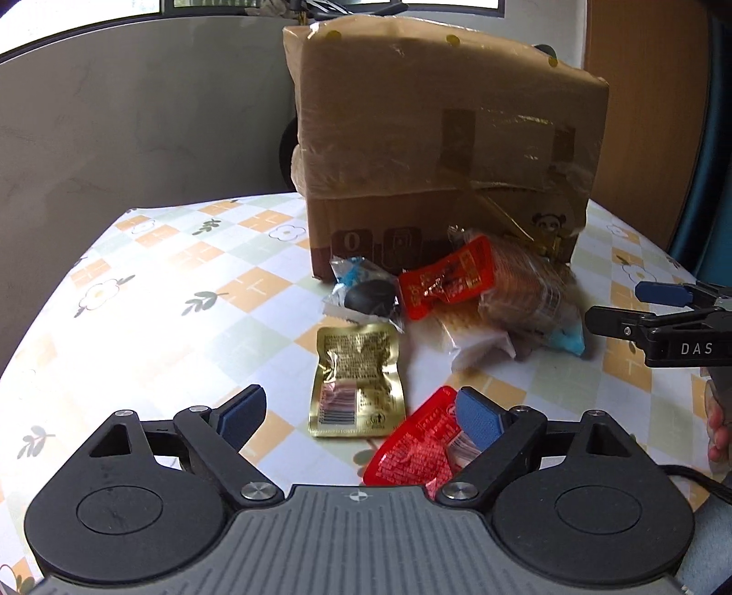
### please estimate depth for the gold pouch at <354, 379>
218 millimeters.

### how far behind the table at <137, 297>, depth-wise, is the wall at <114, 114>?
418 millimeters.

### What's the as-the-crow-flies distance from the table at <137, 297> to the wall at <114, 114>?
886 millimeters.

